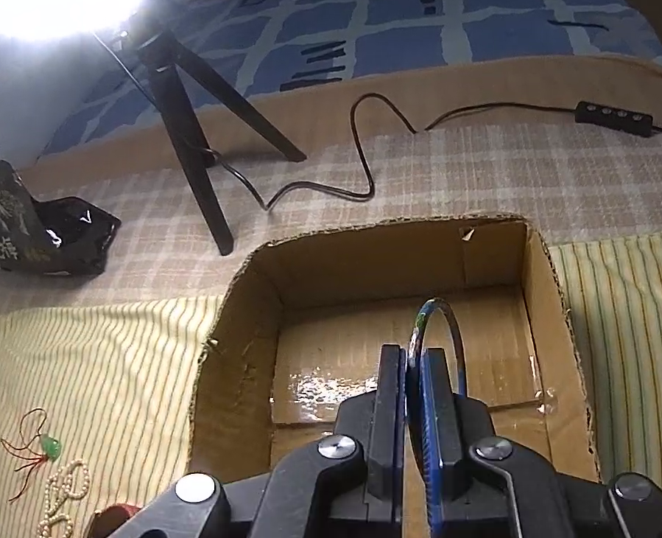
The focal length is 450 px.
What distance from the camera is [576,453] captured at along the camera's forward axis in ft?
0.533

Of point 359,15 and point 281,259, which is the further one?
point 359,15

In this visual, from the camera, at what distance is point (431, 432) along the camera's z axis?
0.288ft

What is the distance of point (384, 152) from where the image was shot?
1.227 feet

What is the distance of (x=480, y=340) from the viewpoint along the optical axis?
0.808 feet

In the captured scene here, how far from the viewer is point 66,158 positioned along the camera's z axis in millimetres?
613

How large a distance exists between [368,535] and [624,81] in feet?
1.487

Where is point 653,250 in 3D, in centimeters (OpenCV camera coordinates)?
(20.6, -0.9, 23.8)

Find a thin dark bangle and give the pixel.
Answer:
(437, 324)

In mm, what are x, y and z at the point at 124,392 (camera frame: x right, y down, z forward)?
(-161, 95, 313)

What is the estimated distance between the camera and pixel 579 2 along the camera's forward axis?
48.8 centimetres

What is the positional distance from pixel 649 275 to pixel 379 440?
0.238 m

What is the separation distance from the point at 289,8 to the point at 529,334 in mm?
713

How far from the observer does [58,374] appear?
0.345m

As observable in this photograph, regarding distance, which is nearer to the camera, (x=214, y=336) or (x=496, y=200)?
(x=214, y=336)

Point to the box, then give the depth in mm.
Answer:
[246,302], 262 mm

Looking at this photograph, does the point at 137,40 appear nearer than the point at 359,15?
Yes

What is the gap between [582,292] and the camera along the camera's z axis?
0.243m

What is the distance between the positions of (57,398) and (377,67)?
1.580 ft
